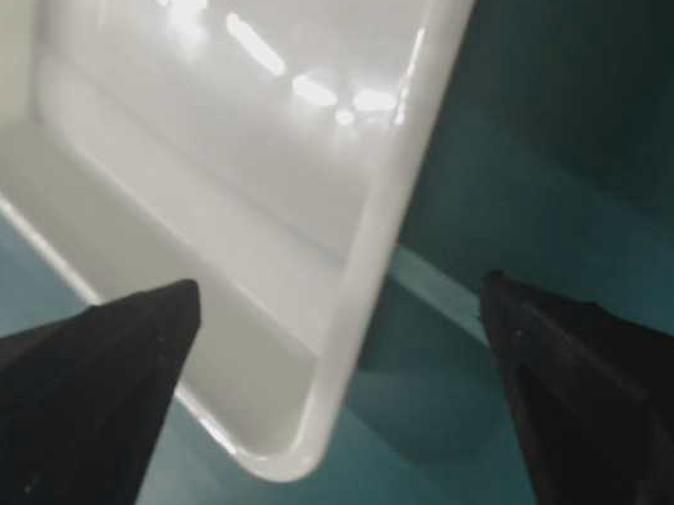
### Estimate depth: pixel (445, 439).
9.9 inches

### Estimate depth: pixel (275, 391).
11.4 inches

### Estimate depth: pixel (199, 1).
11.7 inches

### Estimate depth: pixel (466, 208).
9.1 inches

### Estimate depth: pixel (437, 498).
10.2 inches

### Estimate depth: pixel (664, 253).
7.6 inches

